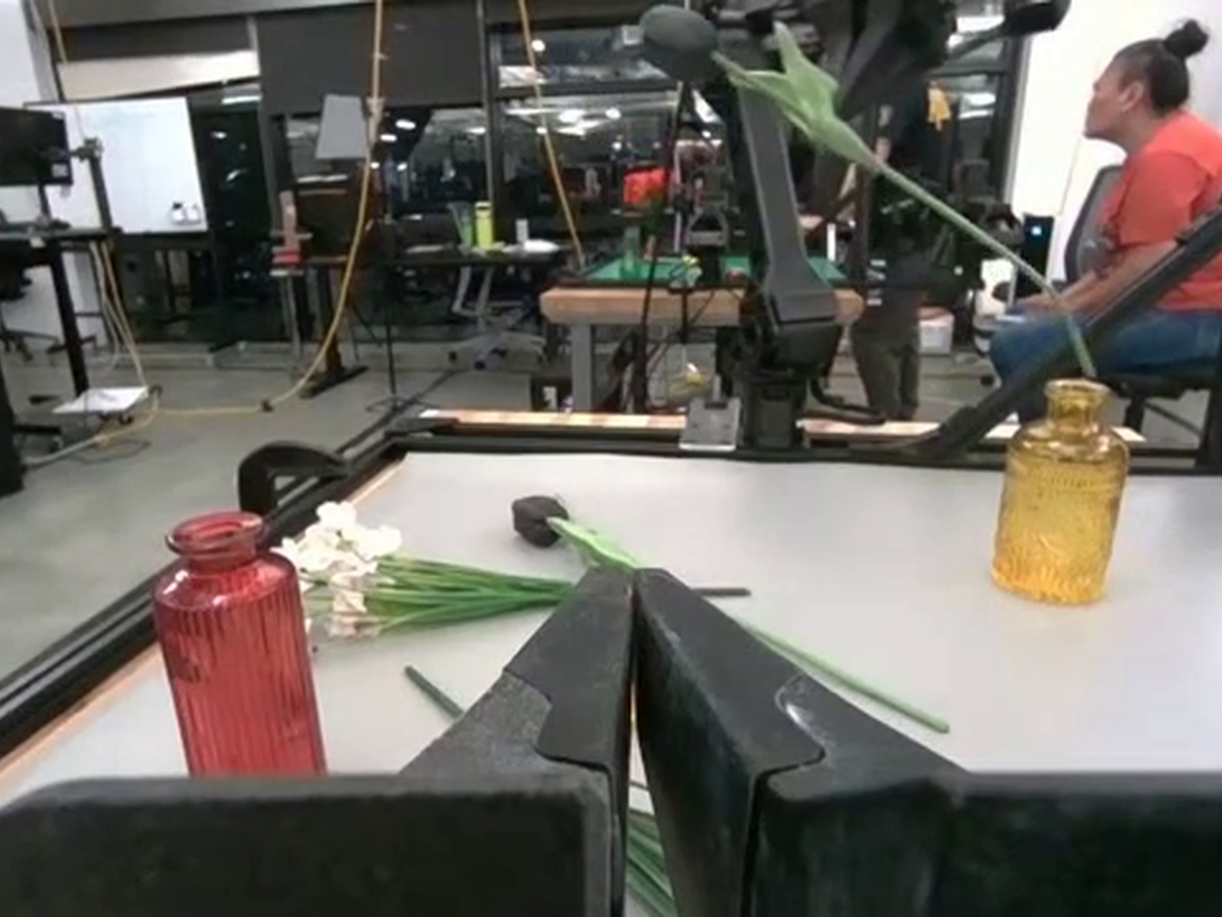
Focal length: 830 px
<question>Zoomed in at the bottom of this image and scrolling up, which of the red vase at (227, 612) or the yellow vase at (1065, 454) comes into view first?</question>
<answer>the red vase</answer>
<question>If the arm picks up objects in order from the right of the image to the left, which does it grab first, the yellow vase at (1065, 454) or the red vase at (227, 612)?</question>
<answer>the yellow vase</answer>
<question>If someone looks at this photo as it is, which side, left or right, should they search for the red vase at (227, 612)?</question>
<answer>left</answer>
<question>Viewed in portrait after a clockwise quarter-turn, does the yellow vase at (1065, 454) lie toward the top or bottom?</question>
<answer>bottom</answer>
